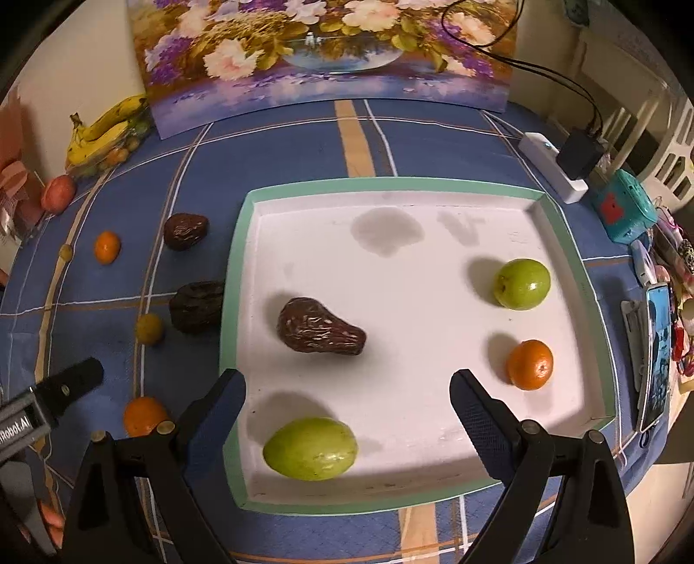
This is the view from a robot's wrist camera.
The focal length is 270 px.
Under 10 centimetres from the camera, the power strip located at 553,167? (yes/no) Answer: no
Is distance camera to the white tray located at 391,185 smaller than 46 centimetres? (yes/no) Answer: yes
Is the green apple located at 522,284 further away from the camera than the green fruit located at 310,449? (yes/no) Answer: yes
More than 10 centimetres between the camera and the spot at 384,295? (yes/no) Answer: yes
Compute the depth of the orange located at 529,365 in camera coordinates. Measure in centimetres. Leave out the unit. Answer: 14.0
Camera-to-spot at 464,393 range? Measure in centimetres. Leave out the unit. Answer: 9.2
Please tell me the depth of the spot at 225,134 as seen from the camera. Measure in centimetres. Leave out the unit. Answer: 28.3
